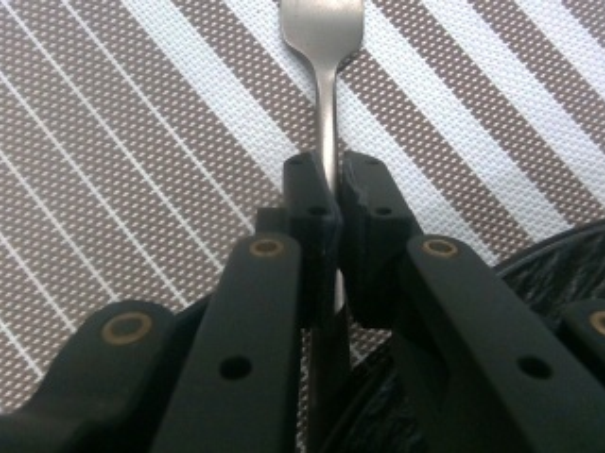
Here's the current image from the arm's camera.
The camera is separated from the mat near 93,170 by 10.6 centimeters.
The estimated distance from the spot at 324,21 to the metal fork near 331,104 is 2.1 centimeters.
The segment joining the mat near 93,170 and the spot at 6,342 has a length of 4.7 centimeters.
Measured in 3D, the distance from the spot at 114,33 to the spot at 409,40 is 8.1 centimeters.
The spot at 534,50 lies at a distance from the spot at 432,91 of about 3.4 centimeters.
